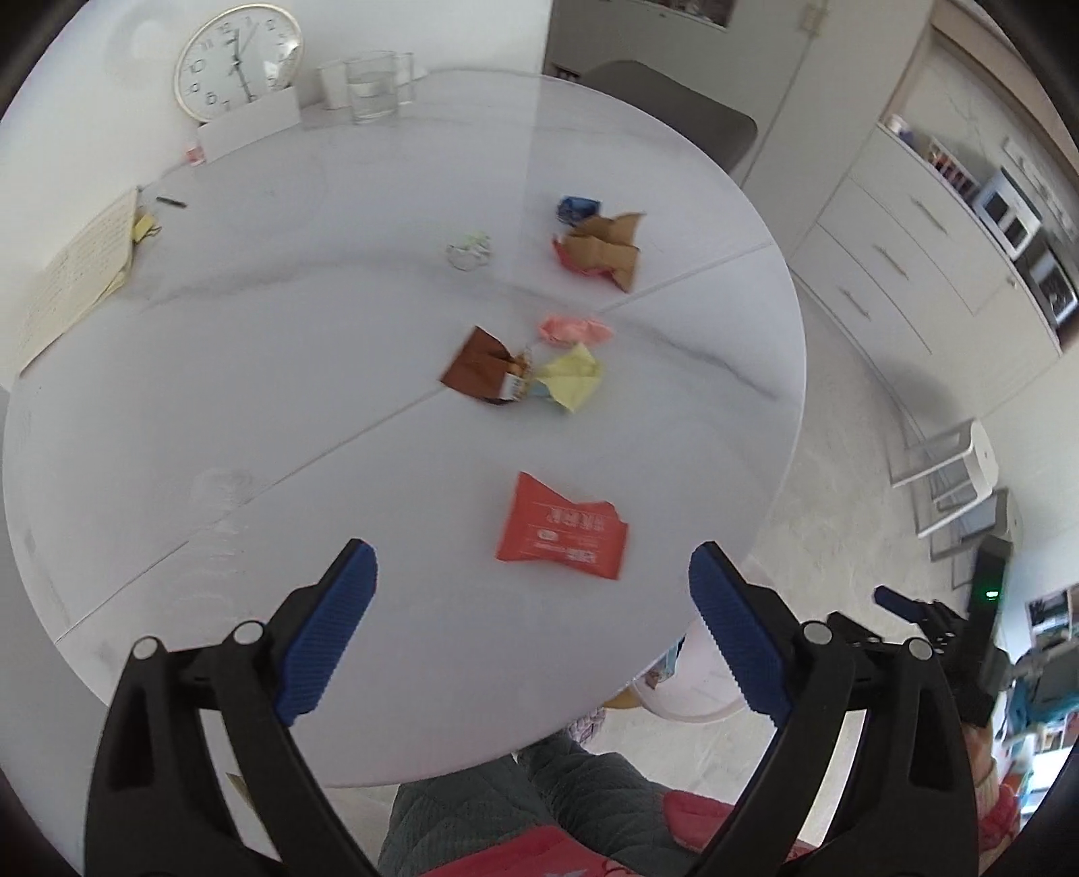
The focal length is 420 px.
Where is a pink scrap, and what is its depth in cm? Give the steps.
Pixel: (574, 331)
Opposite edges: (538, 329), (611, 335)
Size in the image = √((611 − 538)² + (335 − 329)²) = 73 px
Actual size ≈ 5.8 cm
Distance = focal length × actual size ÷ size in the image = 420 × 5.8 ÷ 73 = 33.4 cm
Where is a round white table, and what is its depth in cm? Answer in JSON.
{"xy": [269, 377], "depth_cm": 28.7}
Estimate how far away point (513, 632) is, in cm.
23.7
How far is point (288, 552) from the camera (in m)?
0.24
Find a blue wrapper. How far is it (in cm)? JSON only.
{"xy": [577, 207], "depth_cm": 37.5}
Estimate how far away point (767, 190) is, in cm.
145.1
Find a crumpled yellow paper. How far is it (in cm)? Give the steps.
Pixel: (574, 375)
Opposite edges: (555, 358), (590, 395)
Size in the image = √((590 − 555)² + (395 − 358)²) = 51 px
Actual size ≈ 3.8 cm
Distance = focal length × actual size ÷ size in the image = 420 × 3.8 ÷ 51 = 31.3 cm
